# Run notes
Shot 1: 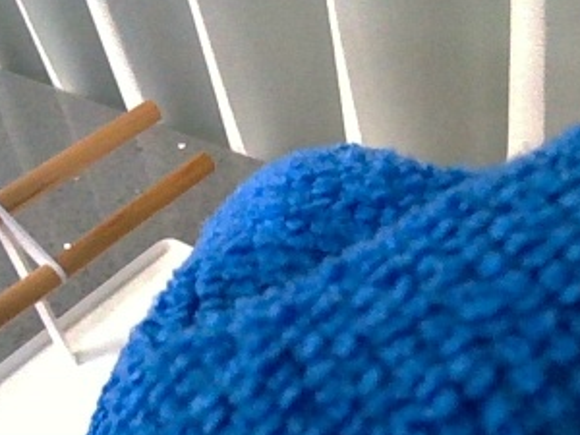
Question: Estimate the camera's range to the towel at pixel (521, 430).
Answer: roughly 5.4 cm

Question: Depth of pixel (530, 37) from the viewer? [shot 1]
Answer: roughly 44.8 cm

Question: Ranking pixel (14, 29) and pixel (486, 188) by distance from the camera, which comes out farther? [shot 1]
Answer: pixel (14, 29)

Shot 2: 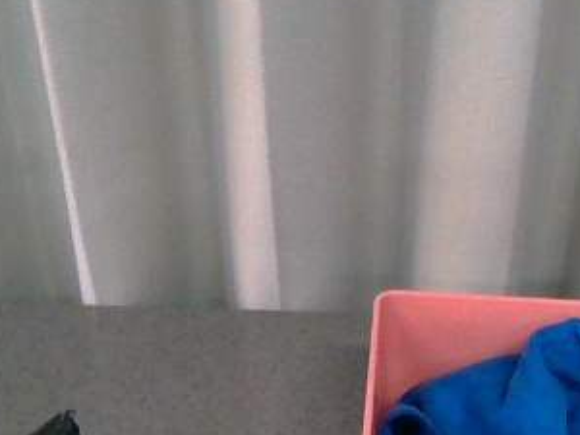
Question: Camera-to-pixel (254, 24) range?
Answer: roughly 57.4 cm

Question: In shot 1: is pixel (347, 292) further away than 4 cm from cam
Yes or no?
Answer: yes

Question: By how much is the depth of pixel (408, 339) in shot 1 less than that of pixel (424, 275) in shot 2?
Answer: 61.3 cm

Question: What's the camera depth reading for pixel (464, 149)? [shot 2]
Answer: roughly 60.6 cm

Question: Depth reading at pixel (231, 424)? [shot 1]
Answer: roughly 6.3 cm

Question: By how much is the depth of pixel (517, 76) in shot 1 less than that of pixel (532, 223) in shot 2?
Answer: 18.6 cm

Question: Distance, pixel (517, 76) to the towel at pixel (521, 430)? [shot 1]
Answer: roughly 44.6 cm

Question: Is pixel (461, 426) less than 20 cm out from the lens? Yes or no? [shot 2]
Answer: no

